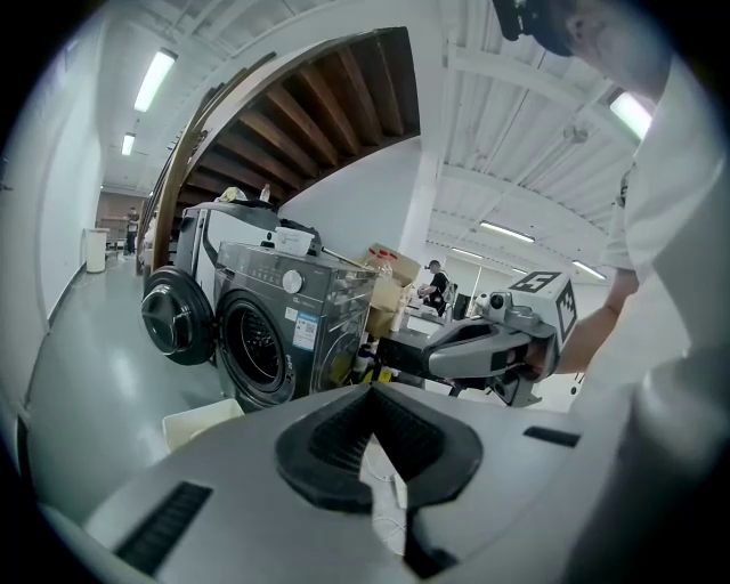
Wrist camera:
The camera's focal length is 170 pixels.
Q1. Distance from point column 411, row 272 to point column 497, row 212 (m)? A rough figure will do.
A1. It comes to 2.8 m.

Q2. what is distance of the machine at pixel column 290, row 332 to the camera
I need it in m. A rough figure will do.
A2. It's about 0.5 m away.

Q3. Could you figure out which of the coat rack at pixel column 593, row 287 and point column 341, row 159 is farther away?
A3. I can't tell, because I don't see any coat rack.

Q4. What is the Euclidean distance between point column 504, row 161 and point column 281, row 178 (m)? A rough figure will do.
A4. Around 2.8 m, point to point.

